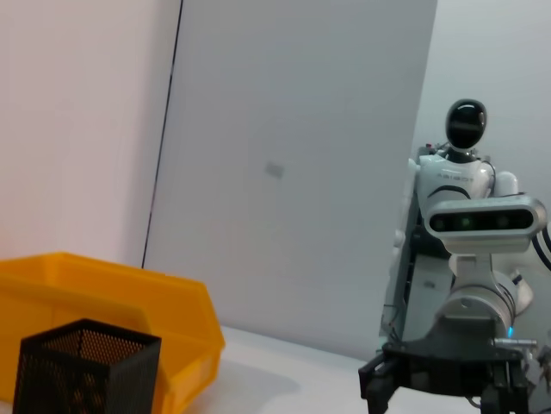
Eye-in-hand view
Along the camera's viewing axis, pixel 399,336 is 256 centimeters out.
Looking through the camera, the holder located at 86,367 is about 35 centimeters away.
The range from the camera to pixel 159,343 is 40 centimeters.
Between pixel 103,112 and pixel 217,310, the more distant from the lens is pixel 217,310.
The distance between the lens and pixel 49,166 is 66 centimeters.
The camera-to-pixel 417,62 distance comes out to 81 centimeters.
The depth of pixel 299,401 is 61 centimeters.
